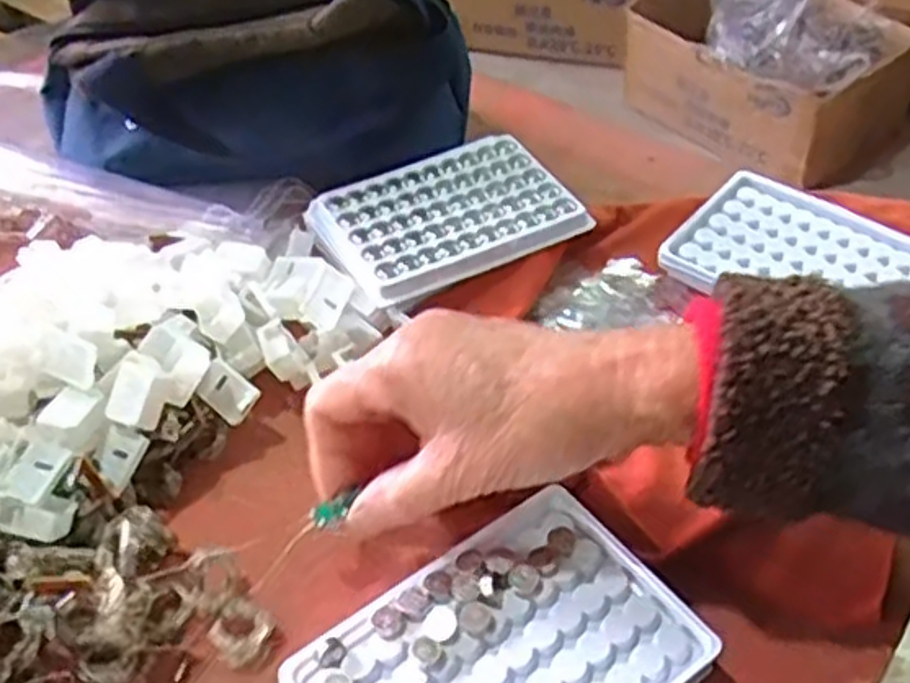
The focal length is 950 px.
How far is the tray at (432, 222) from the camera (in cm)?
50.7
